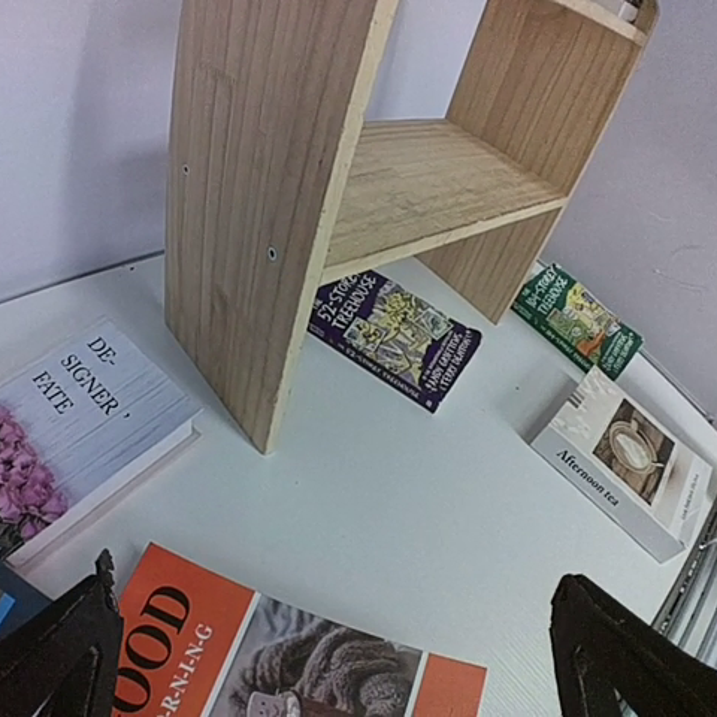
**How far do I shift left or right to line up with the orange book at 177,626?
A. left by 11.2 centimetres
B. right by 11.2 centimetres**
A.

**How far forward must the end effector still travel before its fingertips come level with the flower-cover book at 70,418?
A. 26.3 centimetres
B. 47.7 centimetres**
A.

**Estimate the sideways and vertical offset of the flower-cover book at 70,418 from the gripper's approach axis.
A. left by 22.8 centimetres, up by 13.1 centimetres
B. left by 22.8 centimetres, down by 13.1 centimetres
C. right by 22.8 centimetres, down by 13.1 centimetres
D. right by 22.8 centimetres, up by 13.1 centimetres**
B.

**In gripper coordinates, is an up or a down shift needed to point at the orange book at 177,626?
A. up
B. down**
B.

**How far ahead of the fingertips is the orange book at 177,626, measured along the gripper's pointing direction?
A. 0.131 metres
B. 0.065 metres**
A.

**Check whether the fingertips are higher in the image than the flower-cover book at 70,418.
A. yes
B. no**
B.

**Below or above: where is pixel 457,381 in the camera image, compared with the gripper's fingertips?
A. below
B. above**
B.

